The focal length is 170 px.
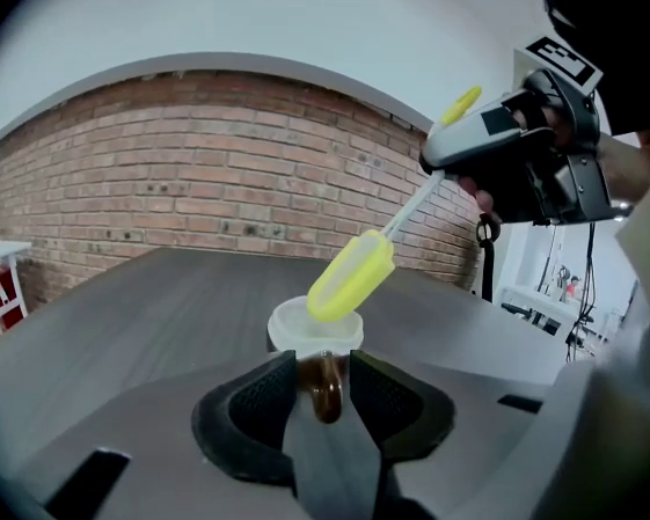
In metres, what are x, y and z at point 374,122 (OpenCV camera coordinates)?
(0.209, -0.586, 0.616)

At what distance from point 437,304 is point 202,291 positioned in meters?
0.566

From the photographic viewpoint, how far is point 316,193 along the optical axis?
0.632m

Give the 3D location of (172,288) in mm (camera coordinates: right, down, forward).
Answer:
(-295, 54, 271)

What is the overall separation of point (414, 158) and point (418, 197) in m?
0.798

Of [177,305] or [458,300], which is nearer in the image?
[177,305]

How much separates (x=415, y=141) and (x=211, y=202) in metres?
0.914

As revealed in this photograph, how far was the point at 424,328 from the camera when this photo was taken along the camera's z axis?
0.293m

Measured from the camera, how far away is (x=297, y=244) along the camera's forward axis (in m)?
0.659

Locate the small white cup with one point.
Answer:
(291, 326)

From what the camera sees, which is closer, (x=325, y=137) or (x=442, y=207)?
(x=325, y=137)

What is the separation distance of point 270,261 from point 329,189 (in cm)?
34.7

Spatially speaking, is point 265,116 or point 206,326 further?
point 265,116

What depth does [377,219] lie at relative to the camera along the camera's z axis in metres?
0.734

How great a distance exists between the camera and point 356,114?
58.6 cm

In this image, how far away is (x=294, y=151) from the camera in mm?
568

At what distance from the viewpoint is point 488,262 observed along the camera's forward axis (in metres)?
0.722

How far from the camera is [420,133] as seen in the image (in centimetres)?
68.4
